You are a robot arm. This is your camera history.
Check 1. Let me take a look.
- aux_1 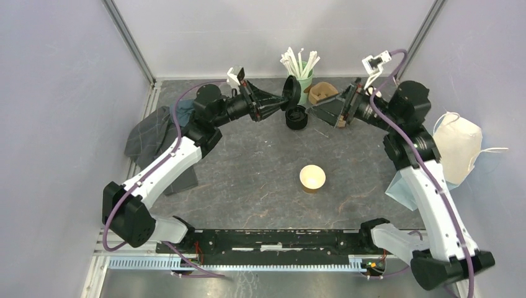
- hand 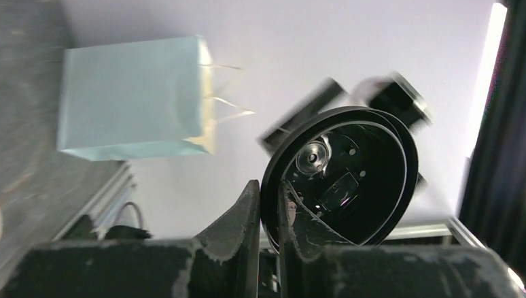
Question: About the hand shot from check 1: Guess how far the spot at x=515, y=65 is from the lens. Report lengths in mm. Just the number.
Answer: 2159

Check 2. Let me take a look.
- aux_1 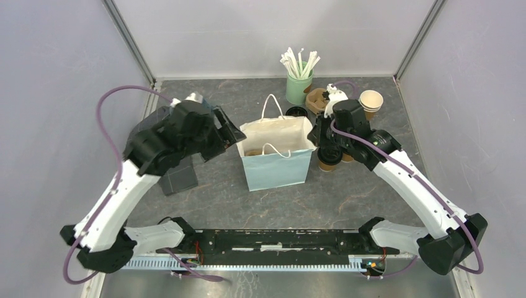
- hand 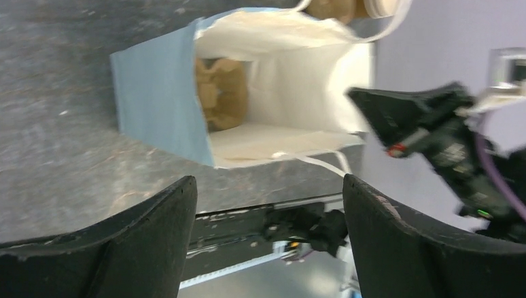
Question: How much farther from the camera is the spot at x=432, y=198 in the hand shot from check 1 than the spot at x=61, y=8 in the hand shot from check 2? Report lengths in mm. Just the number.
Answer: 505

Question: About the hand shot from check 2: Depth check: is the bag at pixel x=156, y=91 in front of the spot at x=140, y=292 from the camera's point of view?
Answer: No

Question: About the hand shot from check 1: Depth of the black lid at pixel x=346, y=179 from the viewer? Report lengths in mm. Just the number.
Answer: 163

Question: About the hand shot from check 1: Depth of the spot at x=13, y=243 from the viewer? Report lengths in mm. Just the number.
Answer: 443

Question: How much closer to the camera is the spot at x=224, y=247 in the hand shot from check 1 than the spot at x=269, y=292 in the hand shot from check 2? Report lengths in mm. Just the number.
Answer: 606

